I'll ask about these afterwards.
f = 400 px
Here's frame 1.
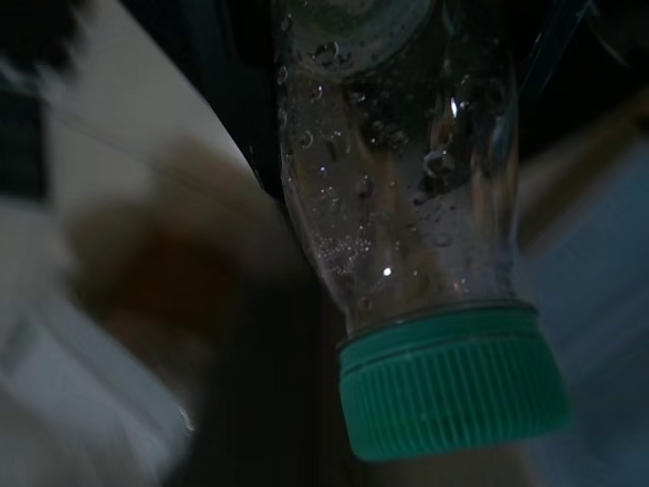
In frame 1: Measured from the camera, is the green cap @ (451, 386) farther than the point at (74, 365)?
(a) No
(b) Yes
a
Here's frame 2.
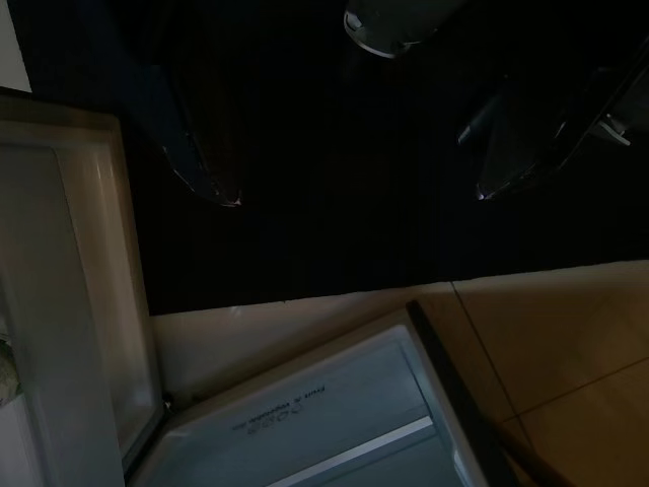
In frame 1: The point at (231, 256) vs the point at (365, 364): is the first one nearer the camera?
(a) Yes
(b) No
b
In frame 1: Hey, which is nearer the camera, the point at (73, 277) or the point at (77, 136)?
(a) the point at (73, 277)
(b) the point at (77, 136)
b
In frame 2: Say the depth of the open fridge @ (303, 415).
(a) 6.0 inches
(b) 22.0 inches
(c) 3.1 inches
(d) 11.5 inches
b
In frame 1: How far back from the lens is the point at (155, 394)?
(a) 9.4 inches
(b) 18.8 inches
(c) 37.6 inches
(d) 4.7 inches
b
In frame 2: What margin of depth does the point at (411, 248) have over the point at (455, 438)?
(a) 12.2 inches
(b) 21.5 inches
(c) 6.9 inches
a
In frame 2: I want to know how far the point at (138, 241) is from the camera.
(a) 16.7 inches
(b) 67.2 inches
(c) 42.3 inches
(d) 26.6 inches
d
